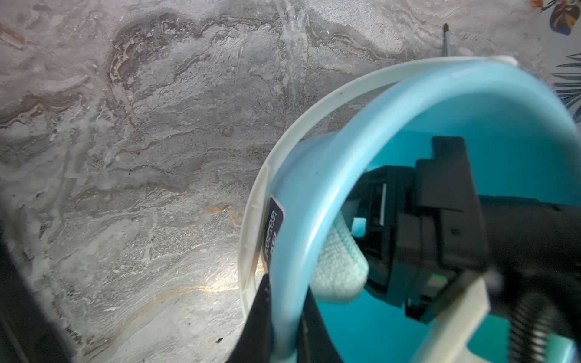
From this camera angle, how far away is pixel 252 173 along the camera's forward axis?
24.8 centimetres

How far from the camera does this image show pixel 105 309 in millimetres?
210

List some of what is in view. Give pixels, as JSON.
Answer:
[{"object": "pale mint cloth", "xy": [339, 267]}, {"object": "bucket", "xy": [317, 188]}]

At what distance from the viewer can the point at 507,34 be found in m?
0.38

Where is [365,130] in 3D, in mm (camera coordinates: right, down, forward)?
(26, -14, 69)

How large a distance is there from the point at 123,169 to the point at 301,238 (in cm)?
23.3

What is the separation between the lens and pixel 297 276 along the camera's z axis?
0.07m

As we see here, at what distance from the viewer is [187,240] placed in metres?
0.23

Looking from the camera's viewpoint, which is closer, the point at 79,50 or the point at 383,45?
the point at 79,50

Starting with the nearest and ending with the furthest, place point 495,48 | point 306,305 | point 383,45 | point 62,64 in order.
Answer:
1. point 306,305
2. point 62,64
3. point 383,45
4. point 495,48

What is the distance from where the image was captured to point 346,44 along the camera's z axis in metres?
0.29

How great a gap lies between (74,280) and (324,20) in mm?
408

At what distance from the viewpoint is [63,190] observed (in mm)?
202

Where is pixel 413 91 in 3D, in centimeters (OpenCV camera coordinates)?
(4.4, -2.7, 7.0)

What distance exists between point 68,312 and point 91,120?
0.597 ft

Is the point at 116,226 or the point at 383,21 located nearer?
the point at 116,226

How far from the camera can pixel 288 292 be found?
0.07 m

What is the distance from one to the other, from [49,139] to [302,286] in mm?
280
